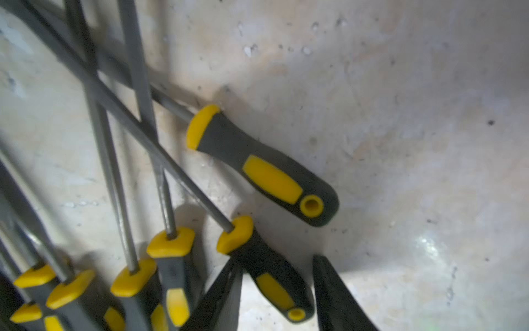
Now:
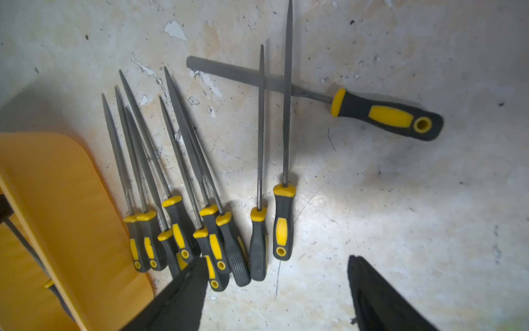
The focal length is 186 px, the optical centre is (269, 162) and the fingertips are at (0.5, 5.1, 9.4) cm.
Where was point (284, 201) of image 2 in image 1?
[171, 264]
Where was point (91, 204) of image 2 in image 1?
out of view
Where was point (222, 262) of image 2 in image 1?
out of view
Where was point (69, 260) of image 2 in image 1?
out of view
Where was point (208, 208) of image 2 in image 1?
[35, 272]
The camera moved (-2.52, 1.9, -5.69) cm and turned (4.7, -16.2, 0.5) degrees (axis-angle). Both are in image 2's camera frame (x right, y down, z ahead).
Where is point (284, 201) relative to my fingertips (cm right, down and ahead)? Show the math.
In image 1: (171, 264)
Lens distortion: small
Without the rotation = (171, 264) rotated by (-4.7, 16.2, -0.5) degrees = (229, 274)
Parallax in y = 274 - 201 = 73 px
Pixels from centre = 274 - 162 = 112 px
Depth = (focal length * move down - pixels from centre * move ahead) / parallax = (186 * 1.9 - 112 * (-5.69)) / 73 = (353.4 - (-637.28)) / 73 = 990.68 / 73 = 13.6 cm
Right of the camera ≈ 1.1 cm
Down from the camera ≈ 2.7 cm
From the fingertips = (right, down, depth) - fingertips = (1.1, 2.7, 13.6) - (0.5, 5.1, 9.4) = (0.6, -2.4, 4.2) cm
Is that point where the fingertips would close? no
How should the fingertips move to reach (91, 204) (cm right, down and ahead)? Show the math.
In image 1: out of view, so can't triangulate
Depth ≈ 18.7 cm
Right of the camera ≈ -18.0 cm
Down from the camera ≈ 4.0 cm
From the fingertips = (right, down, depth) - fingertips = (-18.0, 4.0, 18.7) - (0.5, 5.1, 9.4) = (-18.5, -1.1, 9.3) cm
Is that point where the fingertips would close? no
